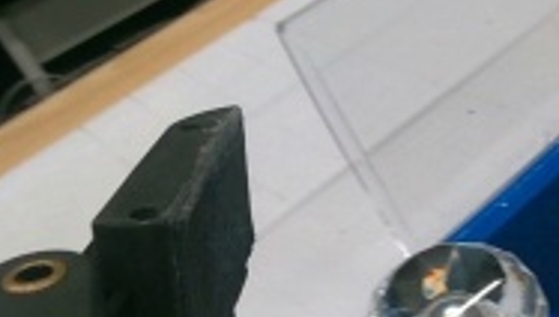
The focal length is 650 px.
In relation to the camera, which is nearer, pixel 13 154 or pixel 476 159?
pixel 476 159

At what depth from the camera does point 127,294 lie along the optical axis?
0.267 feet

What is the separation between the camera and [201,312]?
8.7 cm

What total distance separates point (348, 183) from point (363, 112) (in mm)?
76

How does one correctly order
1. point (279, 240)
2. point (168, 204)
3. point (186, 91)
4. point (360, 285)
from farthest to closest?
point (186, 91) > point (279, 240) > point (360, 285) > point (168, 204)

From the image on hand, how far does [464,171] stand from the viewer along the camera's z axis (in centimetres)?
20.7

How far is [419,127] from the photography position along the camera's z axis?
19.9cm

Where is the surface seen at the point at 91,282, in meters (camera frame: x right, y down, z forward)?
(-0.021, 0.014, 0.077)

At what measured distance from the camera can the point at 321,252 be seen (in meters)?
0.24

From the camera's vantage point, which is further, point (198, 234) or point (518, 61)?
point (518, 61)

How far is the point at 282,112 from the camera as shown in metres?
0.32

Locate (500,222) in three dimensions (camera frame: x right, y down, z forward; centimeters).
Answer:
(7.1, 2.0, 19.9)

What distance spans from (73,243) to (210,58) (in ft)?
0.46

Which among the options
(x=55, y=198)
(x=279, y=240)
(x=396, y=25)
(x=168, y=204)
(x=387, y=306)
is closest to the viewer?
(x=168, y=204)

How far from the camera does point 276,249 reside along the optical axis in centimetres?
24.8

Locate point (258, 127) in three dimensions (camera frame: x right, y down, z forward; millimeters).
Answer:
(-9, -15, 316)

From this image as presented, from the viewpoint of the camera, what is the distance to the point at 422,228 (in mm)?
200

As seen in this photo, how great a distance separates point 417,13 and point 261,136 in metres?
0.13

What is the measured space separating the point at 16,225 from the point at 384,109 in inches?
8.02

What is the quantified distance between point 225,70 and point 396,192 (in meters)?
0.19

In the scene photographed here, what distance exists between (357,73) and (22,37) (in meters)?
1.59

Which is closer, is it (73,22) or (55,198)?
(55,198)

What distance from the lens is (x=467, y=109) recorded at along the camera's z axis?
0.21 m
